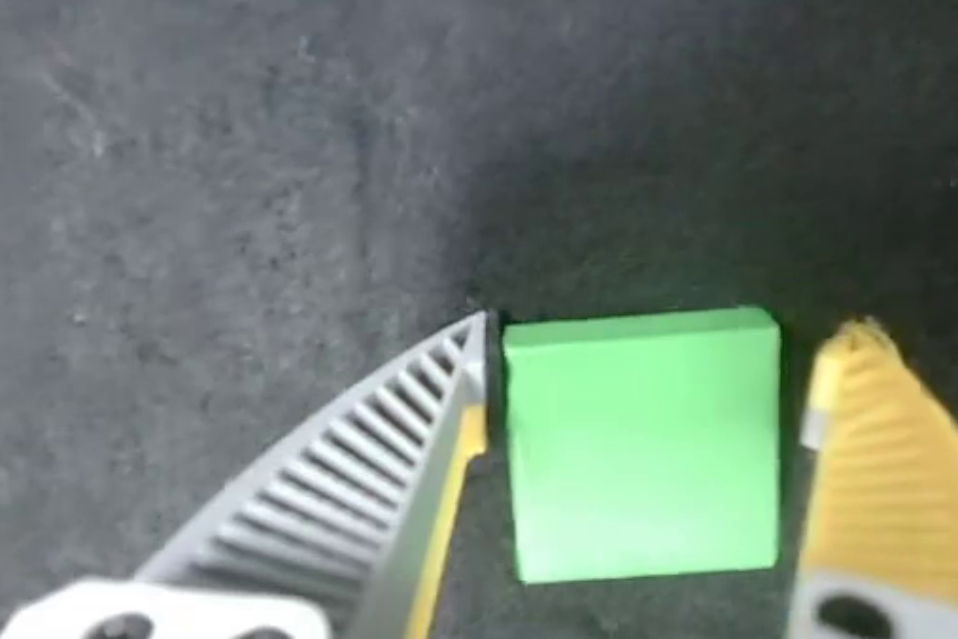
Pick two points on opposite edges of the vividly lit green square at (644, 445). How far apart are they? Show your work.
Physical size ~ 4.0 cm
Edges: (508, 453), (778, 438)
Apparent size = sqrt((778 - 508)**2 + (453 - 438)**2) = 270 px
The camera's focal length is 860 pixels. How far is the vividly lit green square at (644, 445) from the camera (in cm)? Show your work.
Depth = focal length * physical size / apparent size = 860 * 4.0 / 270 = 12.7 cm
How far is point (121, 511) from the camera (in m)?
0.147
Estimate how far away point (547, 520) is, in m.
0.131
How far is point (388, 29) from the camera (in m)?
0.122
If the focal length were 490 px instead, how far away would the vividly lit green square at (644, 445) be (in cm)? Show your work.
Depth = focal length * physical size / apparent size = 490 * 4.0 / 270 = 7.3 cm
